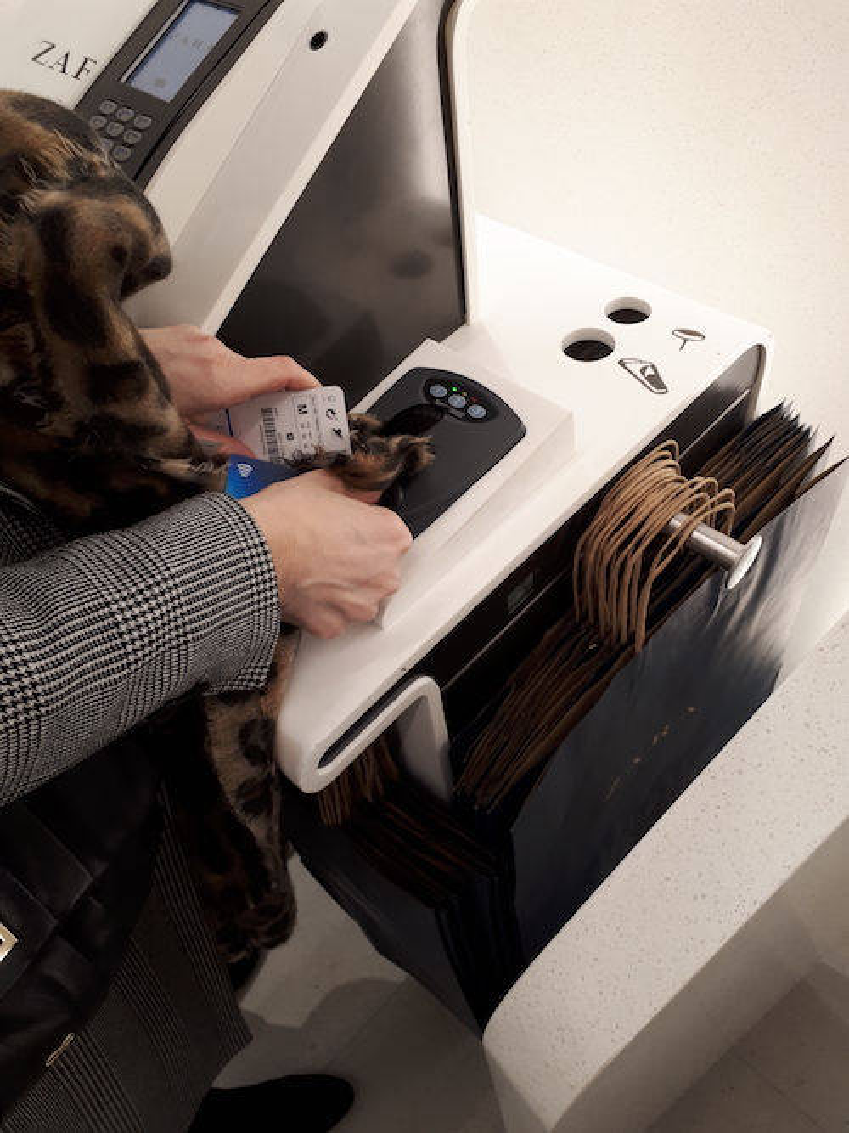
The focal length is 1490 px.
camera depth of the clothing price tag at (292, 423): 87.9 centimeters
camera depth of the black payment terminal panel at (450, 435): 91.9 centimeters
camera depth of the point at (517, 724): 93.3 centimeters
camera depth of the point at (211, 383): 86.4 centimeters
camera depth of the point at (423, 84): 89.8 centimeters
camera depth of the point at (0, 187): 73.4 centimeters
